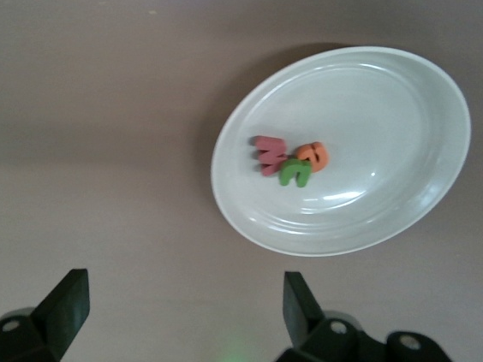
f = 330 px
Q1. Before the grasp: does the round cream-beige plate fit within a 0.08 metres grip aperture?
a: Yes b: No
A1. b

Q2. If I'm looking through this camera, how far away is the round cream-beige plate?
a: 0.253 metres b: 0.392 metres
A2. a

